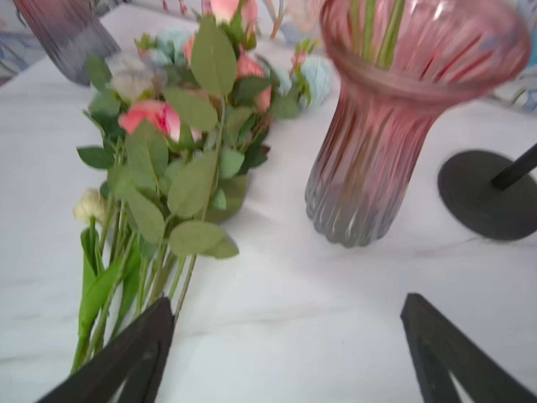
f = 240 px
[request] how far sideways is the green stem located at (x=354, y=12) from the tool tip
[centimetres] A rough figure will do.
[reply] 4 centimetres to the right
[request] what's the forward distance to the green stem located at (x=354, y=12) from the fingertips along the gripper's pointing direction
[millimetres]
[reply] approximately 101 millimetres
